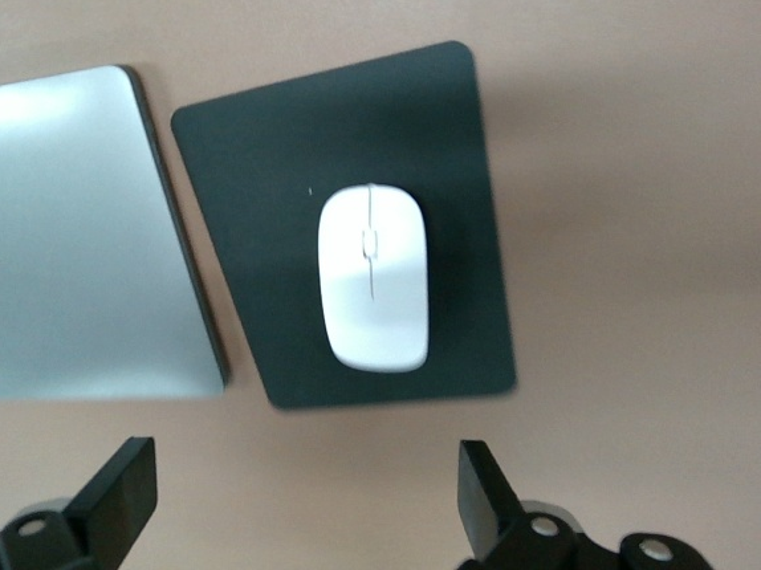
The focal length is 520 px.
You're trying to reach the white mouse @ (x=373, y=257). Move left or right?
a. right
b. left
a.
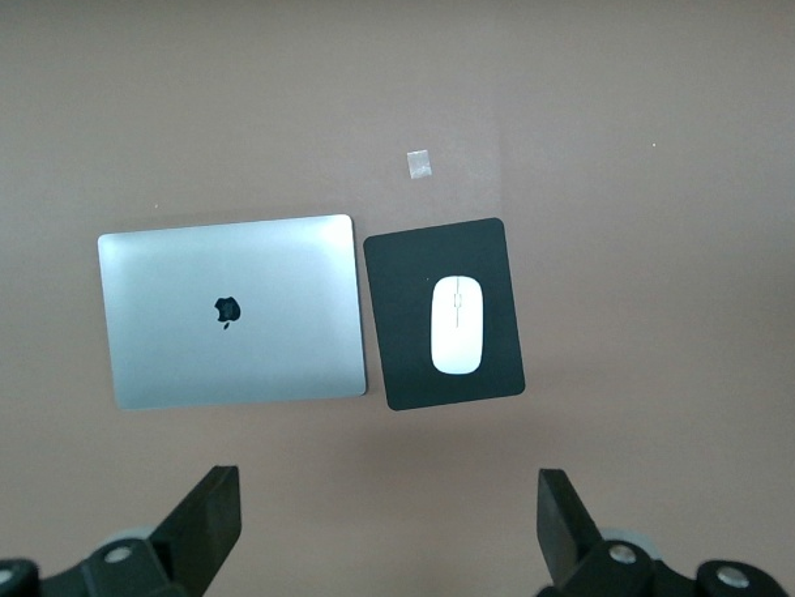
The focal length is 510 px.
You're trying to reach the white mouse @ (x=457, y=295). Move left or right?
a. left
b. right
b.
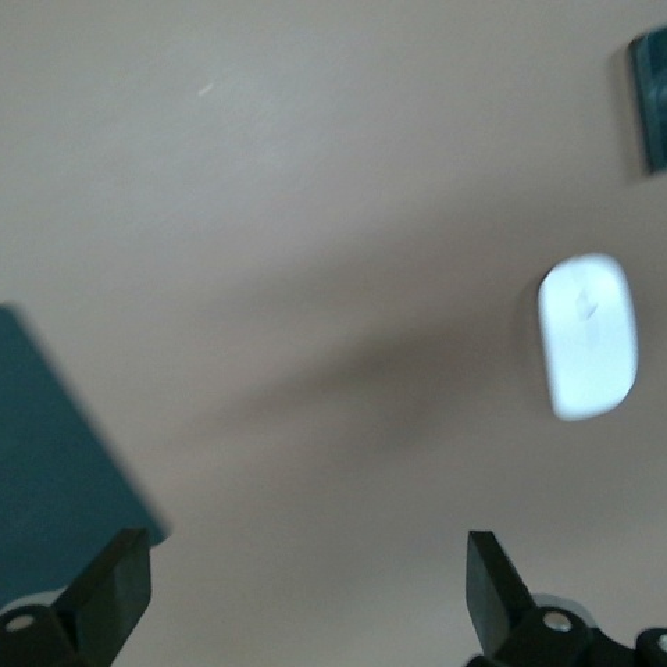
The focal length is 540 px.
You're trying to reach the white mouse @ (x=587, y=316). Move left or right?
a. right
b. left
a.
